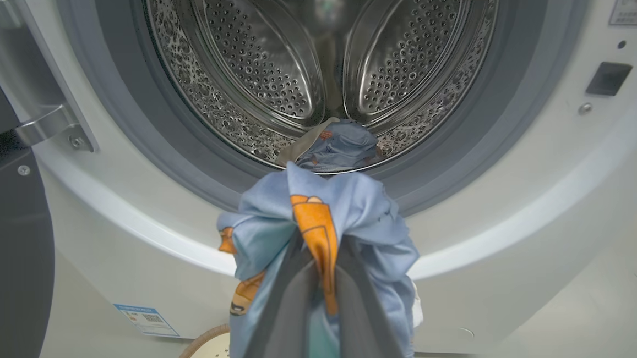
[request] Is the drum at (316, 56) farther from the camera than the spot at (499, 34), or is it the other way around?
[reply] The drum at (316, 56) is further.
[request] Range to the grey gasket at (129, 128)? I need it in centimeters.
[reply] Looks like 21.8cm.
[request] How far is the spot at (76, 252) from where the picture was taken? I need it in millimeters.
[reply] The depth is 311mm.
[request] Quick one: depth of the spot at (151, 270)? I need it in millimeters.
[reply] Around 323mm.
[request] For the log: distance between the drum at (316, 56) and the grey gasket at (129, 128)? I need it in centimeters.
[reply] Somewhere around 39.3cm.
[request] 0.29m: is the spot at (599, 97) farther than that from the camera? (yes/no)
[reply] no
